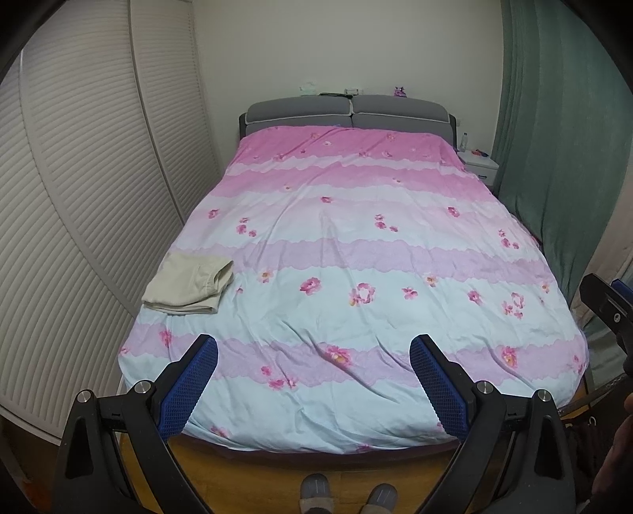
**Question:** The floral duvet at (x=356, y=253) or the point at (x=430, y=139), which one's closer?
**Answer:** Pretty sure it's the floral duvet at (x=356, y=253).

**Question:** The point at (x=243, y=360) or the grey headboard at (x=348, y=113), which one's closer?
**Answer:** Pretty sure it's the point at (x=243, y=360).

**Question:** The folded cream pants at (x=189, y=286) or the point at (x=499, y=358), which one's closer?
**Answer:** Pretty sure it's the point at (x=499, y=358).

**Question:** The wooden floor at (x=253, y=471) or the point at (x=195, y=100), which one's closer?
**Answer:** Pretty sure it's the wooden floor at (x=253, y=471).

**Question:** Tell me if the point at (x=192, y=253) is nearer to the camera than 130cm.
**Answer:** yes

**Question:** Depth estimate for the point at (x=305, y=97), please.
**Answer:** 173.6cm, roughly.

